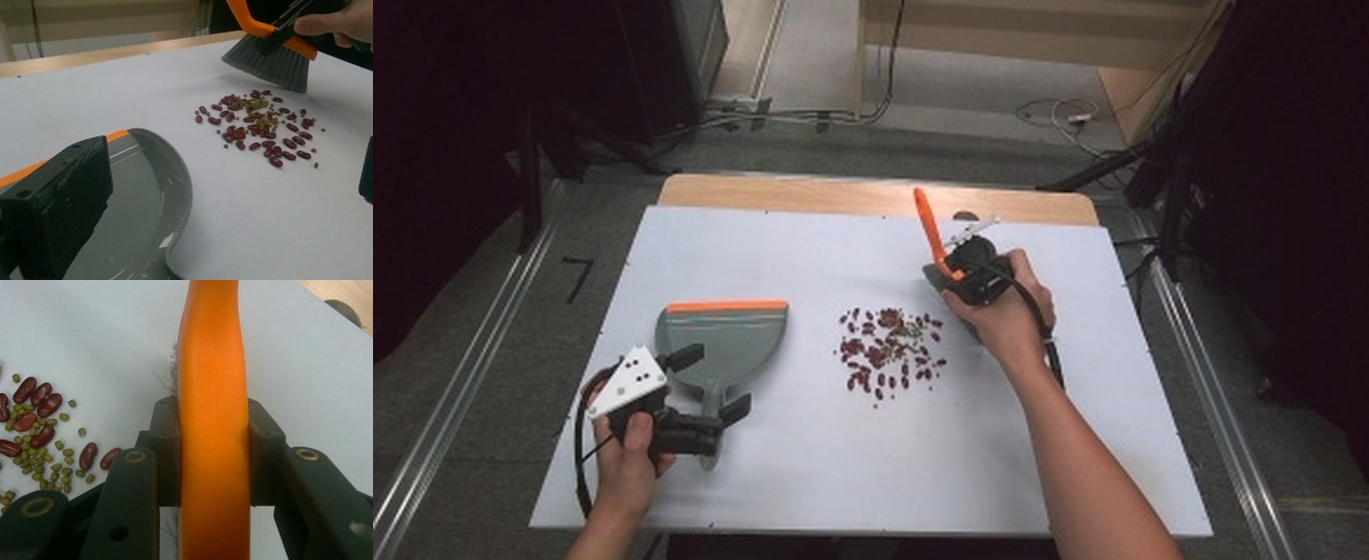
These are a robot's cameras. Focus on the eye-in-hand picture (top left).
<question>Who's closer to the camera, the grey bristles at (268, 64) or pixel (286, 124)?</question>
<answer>pixel (286, 124)</answer>
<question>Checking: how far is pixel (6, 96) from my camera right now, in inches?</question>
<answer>roughly 12.5 inches</answer>
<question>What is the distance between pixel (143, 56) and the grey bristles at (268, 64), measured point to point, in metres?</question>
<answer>roughly 0.217 metres</answer>
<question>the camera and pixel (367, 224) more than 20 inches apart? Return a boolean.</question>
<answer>false</answer>
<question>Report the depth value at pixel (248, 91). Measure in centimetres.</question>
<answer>roughly 38.4 centimetres</answer>
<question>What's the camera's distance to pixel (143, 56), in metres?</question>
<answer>roughly 0.456 metres</answer>
